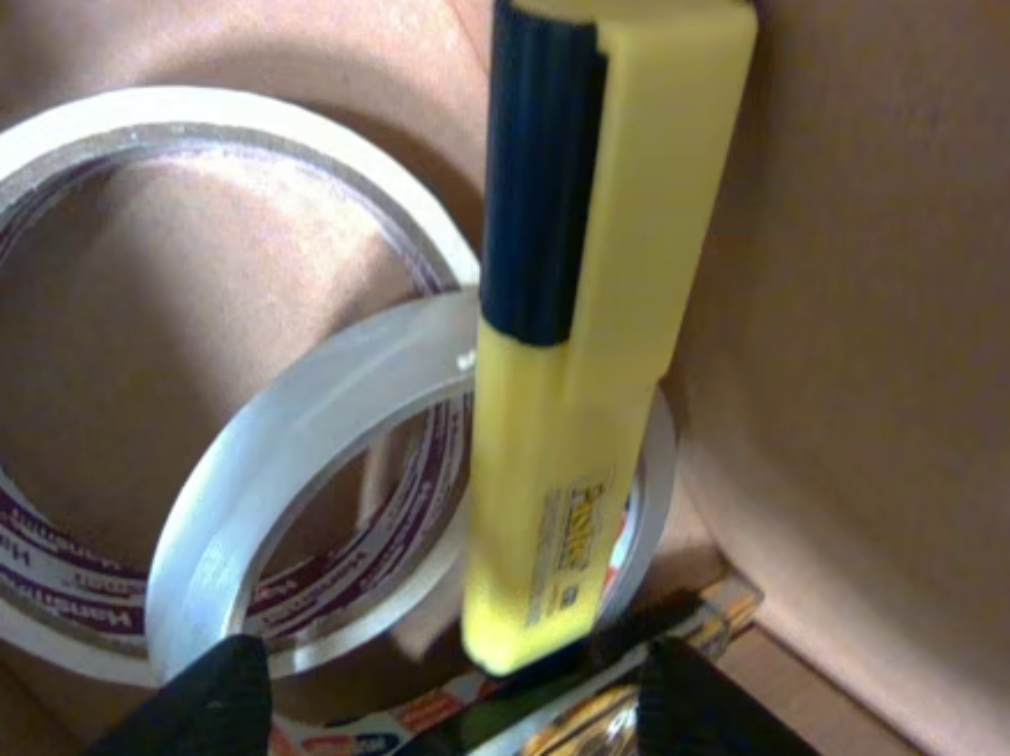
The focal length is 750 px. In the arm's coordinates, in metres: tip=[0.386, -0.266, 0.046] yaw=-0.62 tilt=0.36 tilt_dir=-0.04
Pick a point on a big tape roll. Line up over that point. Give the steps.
Big tape roll: at (44, 593)
Where the gripper would land: (379, 554)
Gap right in the image ≈ -0.053 m
Gap up in the image ≈ -0.001 m
Image right, in the arm's axes = (cos(yaw), sin(yaw)) = (cos(-0.62), sin(-0.62)) = (0.814, -0.581)
Image up, in the arm's axes = (-sin(yaw), cos(yaw)) = (0.581, 0.814)
Move = gap right × image right + gap up × image up = -0.053 × (0.814, -0.581) + (-0.001) × (0.581, 0.814) = (-0.044, 0.030) m
New position = tip + move = (0.386, -0.266) + (-0.044, 0.030) = (0.342, -0.236) m
Distance to move = √((-0.044)² + 0.030²) = 0.053 m
Lined up to begin with (within 0.02 m)? 0.053 ≥ 0.02, so no
